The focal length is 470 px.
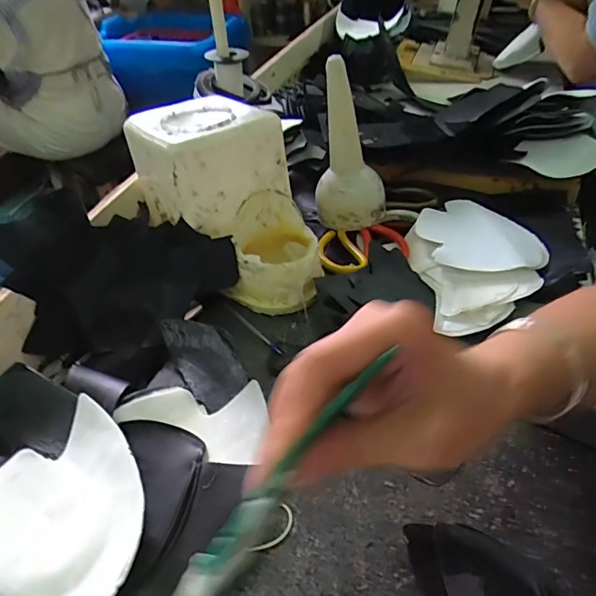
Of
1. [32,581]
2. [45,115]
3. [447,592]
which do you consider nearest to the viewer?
[447,592]

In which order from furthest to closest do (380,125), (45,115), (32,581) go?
(45,115), (380,125), (32,581)

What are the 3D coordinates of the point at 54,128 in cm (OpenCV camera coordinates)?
(-73.9, -51.2, 142.3)

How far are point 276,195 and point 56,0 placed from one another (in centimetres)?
125.4

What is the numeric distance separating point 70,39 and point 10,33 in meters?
0.152

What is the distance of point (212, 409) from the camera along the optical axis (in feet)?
1.353

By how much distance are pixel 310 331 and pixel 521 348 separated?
24.5 cm

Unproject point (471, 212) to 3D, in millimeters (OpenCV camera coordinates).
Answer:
(228, -112, 618)

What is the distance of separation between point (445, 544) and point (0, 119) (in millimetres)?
1615

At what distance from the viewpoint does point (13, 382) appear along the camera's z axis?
0.407m

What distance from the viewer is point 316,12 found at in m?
2.044

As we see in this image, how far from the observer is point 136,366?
0.460m

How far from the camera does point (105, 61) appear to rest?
1519mm

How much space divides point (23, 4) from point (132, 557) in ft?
4.813

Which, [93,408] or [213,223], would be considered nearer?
[93,408]

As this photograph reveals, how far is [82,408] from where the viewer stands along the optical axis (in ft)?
1.244

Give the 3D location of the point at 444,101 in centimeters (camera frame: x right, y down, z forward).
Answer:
(27.7, -37.3, 88.8)

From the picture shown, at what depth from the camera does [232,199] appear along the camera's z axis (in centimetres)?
51.1

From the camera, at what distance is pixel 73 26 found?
1346 mm

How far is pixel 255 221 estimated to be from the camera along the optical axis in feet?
1.739

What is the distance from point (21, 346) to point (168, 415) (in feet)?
0.605

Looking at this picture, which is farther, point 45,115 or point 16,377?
point 45,115

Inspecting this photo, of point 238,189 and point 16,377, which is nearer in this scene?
point 16,377
